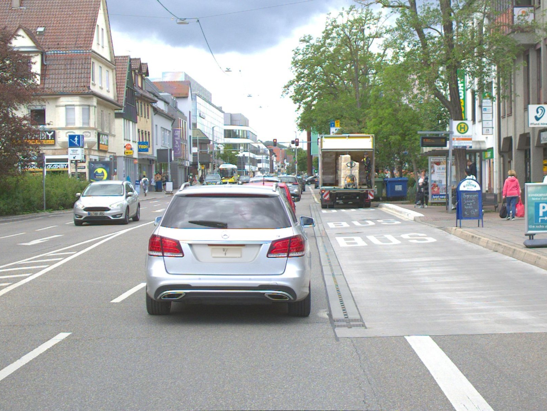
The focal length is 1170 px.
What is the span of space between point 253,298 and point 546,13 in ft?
121

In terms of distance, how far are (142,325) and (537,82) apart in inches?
1522

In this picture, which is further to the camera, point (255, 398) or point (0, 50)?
point (0, 50)

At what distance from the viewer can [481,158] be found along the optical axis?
48685 mm

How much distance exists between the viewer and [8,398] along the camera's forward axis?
8160mm

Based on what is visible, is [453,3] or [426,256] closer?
[426,256]

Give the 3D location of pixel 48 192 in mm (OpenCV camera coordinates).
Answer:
(-10426, -610, 54327)

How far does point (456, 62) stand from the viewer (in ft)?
133

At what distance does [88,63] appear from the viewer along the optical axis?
262 ft

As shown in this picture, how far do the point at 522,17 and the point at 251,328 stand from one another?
119 feet

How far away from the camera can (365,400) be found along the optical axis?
820 cm

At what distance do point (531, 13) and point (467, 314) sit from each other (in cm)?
3461

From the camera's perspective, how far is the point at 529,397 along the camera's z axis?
825 centimetres

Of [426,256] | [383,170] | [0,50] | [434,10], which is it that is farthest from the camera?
[383,170]

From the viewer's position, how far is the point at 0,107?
150ft

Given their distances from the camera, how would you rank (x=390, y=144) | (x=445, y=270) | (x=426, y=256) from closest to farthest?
(x=445, y=270)
(x=426, y=256)
(x=390, y=144)

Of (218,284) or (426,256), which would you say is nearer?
(218,284)

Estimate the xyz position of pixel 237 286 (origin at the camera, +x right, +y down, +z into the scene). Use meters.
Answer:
(-0.36, 0.80, 11.79)

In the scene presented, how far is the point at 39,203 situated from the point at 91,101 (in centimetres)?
2709

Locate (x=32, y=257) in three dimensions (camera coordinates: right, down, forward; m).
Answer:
(-4.72, 1.01, 22.94)

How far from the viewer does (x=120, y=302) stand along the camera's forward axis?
14649mm

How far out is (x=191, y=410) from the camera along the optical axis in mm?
7803

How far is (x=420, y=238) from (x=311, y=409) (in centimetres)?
2120
